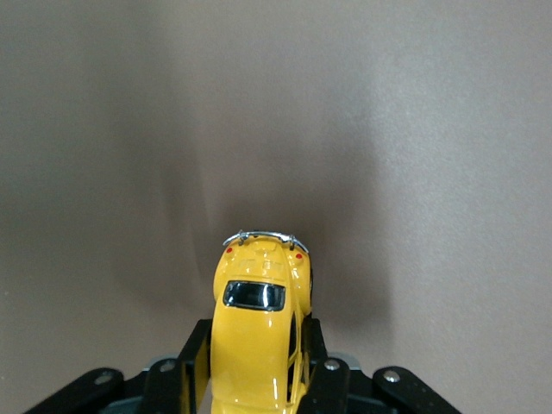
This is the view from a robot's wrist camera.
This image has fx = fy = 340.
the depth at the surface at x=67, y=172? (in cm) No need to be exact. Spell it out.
Eighteen centimetres.
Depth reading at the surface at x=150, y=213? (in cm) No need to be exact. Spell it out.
Eighteen centimetres.
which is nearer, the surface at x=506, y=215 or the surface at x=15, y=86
The surface at x=506, y=215.
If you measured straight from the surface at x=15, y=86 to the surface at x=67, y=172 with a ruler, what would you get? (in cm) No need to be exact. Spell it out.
Five centimetres.
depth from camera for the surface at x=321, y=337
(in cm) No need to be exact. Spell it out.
Fourteen centimetres.
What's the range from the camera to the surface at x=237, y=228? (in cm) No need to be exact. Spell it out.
Seventeen centimetres.
